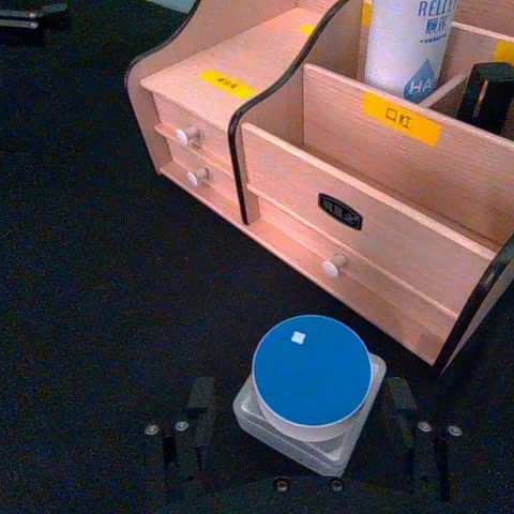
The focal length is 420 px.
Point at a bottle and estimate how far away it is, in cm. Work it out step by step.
Pixel: (409, 29)
Endpoints: (369, 43), (444, 52)
Size in the image = sqrt((444 - 369)^2 + (52 - 43)^2) = 76 px
Real size ≈ 4.2 cm
Depth = focal length * real size / size in the image = 420 * 4.2 / 76 = 23.2 cm
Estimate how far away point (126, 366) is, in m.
0.25
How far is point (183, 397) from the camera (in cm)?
23.9
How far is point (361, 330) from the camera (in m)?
0.26
